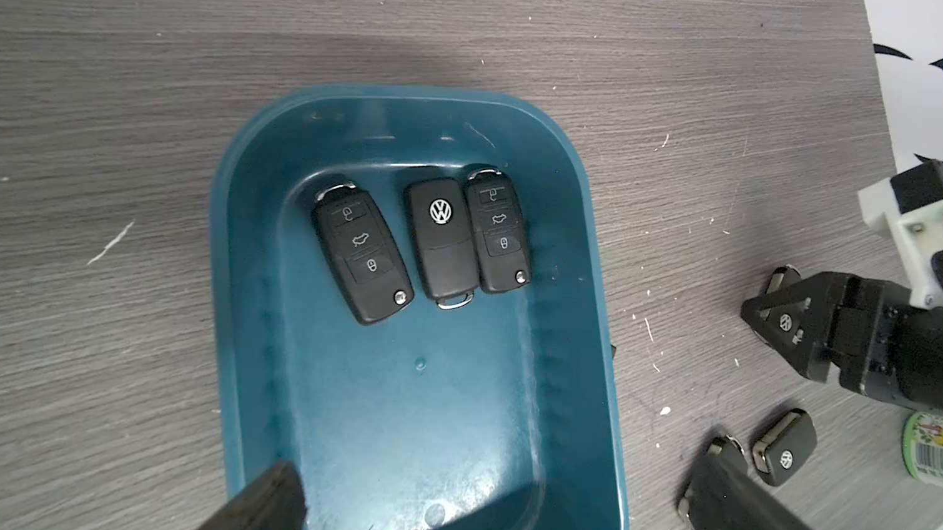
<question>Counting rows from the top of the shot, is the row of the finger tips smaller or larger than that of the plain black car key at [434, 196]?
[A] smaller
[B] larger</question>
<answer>B</answer>
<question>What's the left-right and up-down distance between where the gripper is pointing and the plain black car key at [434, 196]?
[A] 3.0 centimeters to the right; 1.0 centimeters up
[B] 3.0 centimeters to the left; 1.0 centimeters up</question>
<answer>B</answer>
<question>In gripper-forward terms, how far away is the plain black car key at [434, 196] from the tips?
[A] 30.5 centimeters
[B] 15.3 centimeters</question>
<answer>B</answer>
